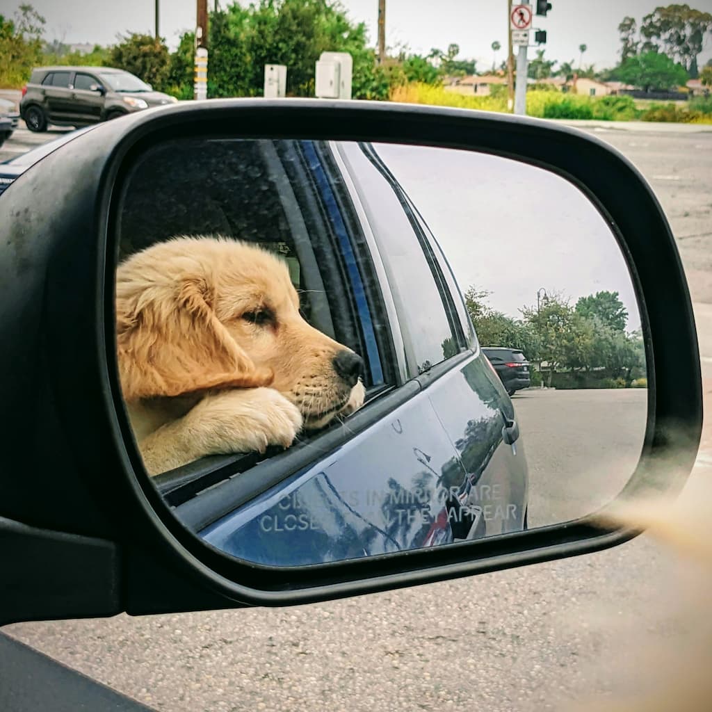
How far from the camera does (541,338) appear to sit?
4.72ft

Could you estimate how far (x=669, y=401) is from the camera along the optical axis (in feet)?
5.57

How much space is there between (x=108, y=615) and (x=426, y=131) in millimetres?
852

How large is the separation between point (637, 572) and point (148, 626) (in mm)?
1803

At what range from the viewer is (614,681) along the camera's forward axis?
2855 mm

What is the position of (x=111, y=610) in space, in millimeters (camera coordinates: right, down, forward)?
(-283, 296, 1150)

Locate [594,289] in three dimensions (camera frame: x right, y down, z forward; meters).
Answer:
(0.37, -0.10, 1.55)

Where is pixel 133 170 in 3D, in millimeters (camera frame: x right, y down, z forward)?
(-272, -227, 1213)

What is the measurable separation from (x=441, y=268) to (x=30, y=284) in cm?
65

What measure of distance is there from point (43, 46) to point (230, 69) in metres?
14.4

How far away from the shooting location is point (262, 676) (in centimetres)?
285

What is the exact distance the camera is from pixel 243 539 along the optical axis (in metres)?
1.33

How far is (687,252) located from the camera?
12.1 meters

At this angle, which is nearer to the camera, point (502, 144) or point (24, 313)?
point (24, 313)

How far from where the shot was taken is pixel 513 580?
363cm

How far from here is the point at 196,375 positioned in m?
1.16

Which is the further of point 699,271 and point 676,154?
point 676,154

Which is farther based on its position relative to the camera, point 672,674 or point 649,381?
point 672,674

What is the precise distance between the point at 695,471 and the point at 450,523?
365cm

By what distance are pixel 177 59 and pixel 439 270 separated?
3707cm

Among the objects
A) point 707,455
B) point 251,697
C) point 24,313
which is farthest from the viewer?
point 707,455

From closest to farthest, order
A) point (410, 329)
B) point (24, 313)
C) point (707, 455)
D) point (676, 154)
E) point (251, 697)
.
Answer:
point (24, 313) < point (410, 329) < point (251, 697) < point (707, 455) < point (676, 154)

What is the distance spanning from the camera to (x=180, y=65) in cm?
3638
